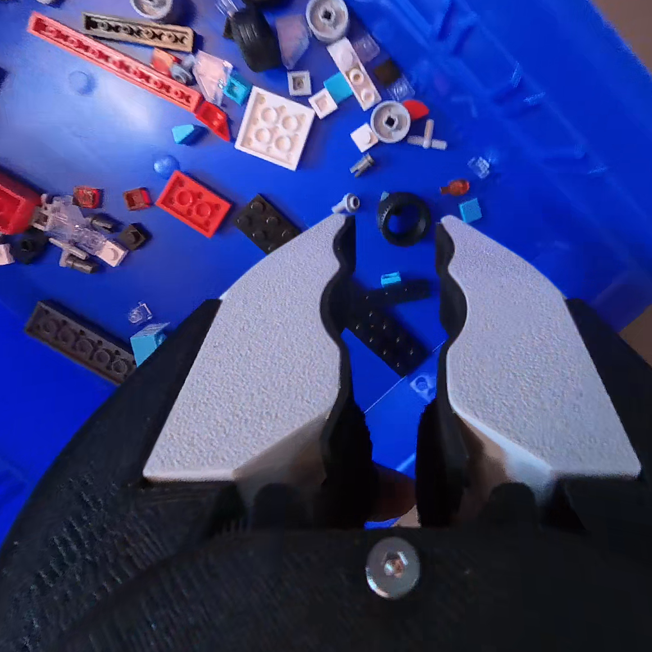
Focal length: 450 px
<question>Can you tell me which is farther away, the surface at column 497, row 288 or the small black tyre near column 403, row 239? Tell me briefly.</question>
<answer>The small black tyre near column 403, row 239.</answer>
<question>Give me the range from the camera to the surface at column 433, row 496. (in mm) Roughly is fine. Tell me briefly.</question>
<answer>133 mm, roughly.</answer>
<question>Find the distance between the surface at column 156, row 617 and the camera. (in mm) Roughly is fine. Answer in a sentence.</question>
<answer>It's roughly 54 mm from the lens.</answer>
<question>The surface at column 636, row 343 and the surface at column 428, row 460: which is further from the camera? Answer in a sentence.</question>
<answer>That would be the surface at column 636, row 343.</answer>
